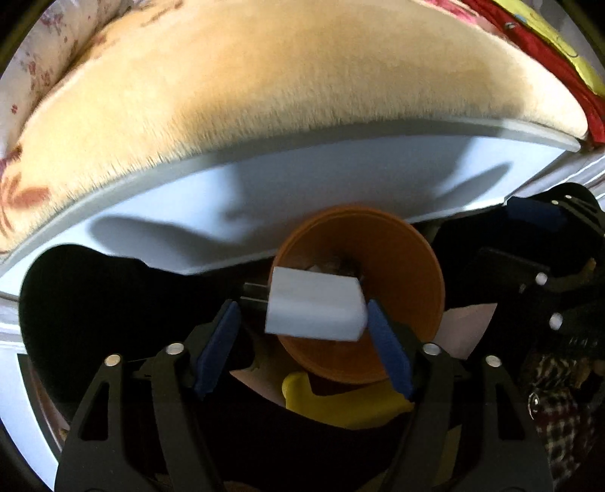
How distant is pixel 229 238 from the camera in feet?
1.11

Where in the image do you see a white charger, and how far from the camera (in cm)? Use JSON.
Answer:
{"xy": [315, 309], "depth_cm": 10.4}

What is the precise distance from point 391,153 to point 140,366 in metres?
0.25

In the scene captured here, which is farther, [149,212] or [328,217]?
[328,217]

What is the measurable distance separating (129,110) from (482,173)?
1.488ft

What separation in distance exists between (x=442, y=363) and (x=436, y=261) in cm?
25.4

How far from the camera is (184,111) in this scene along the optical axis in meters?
0.09

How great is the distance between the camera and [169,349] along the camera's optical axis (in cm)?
6.6

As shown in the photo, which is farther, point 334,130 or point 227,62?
point 334,130

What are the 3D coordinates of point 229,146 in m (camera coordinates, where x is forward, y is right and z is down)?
(0.113, -0.040, -0.054)

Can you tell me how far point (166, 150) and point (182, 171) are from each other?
0.02 meters

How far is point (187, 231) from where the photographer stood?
277mm

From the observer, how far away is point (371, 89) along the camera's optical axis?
10.2cm

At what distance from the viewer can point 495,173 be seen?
0.31 meters

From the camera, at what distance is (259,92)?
93 millimetres

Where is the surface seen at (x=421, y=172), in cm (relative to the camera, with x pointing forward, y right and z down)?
(26.2, 15.0, -9.4)

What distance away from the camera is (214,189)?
0.21 metres

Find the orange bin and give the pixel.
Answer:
[401,273]

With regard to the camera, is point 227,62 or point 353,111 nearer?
point 227,62
